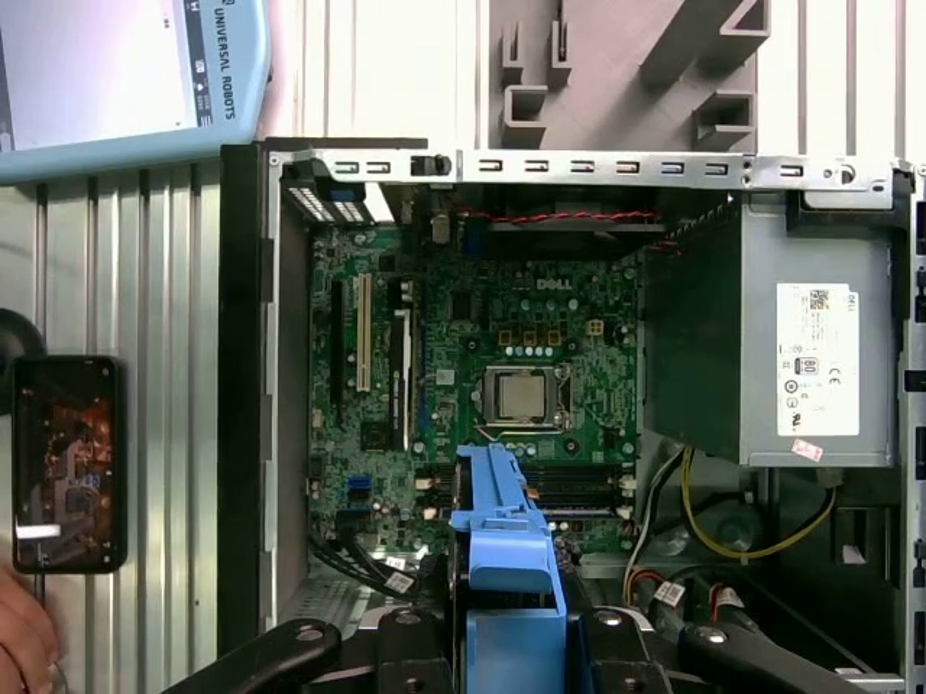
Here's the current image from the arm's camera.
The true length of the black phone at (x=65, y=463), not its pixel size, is 16.4cm.
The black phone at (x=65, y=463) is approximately 8.2cm in width.
